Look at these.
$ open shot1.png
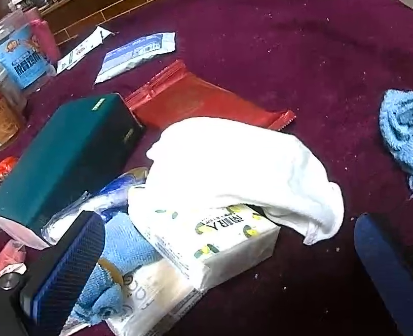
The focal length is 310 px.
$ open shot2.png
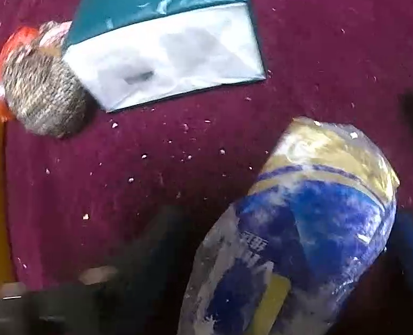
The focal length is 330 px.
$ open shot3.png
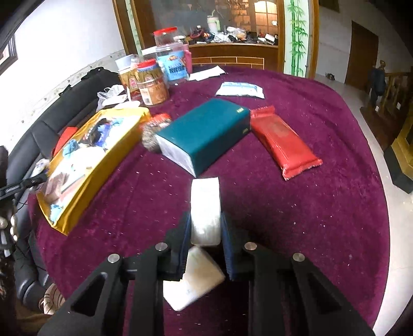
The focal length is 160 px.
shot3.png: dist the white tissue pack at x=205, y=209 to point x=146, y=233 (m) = 0.12
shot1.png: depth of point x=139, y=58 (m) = 0.42
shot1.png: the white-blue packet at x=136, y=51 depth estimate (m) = 0.43
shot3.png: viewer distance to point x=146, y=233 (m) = 0.19
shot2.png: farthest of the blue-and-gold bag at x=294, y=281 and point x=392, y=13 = point x=392, y=13
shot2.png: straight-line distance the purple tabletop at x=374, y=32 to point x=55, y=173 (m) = 0.20
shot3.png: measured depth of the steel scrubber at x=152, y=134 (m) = 0.25
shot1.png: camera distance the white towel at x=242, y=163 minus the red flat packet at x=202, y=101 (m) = -0.10
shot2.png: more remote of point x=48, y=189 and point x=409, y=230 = point x=48, y=189
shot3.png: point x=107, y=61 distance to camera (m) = 1.18
